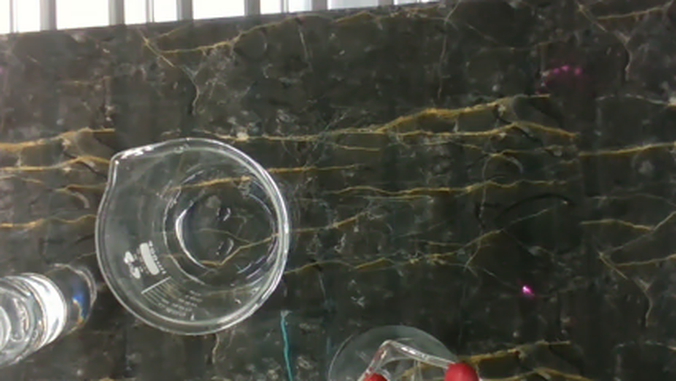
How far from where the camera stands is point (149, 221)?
386 millimetres

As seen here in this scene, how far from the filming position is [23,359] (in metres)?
0.410

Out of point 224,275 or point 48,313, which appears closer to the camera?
point 48,313

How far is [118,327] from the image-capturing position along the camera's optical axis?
412 millimetres

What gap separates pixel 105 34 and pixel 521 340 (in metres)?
0.299

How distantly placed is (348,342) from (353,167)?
0.102m

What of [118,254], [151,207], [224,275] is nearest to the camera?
[118,254]

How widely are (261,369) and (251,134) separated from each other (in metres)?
0.137

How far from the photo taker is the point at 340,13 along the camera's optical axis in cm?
41.9

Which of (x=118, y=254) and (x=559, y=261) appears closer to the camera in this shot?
(x=118, y=254)

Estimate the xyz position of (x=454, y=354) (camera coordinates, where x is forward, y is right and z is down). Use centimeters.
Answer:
(40.9, 6.7, 9.4)

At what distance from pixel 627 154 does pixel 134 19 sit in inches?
11.72

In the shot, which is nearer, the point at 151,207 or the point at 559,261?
the point at 151,207

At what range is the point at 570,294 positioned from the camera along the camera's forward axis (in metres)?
0.420

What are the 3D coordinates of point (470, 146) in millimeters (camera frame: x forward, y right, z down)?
(419, 77, -25)

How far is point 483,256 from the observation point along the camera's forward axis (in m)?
0.418

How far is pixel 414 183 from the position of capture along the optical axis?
1.372 feet

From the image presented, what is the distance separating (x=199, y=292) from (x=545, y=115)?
22.4cm

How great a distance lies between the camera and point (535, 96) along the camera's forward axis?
421 millimetres

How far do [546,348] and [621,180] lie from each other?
0.107 metres

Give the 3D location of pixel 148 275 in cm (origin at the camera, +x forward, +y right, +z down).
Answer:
(35.4, -9.4, 4.2)

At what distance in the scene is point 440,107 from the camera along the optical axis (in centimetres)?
41.9

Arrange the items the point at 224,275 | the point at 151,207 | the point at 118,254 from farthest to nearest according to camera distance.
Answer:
the point at 224,275, the point at 151,207, the point at 118,254
